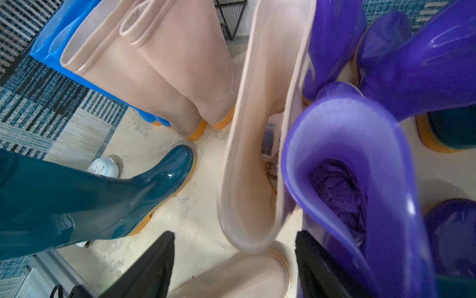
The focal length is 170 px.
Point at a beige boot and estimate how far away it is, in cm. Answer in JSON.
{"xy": [172, 30], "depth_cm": 21.6}
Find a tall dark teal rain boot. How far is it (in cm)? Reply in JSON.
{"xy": [63, 206], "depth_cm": 23.8}
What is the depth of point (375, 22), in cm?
33.1
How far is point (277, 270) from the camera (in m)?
0.281
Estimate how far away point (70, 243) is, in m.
0.288
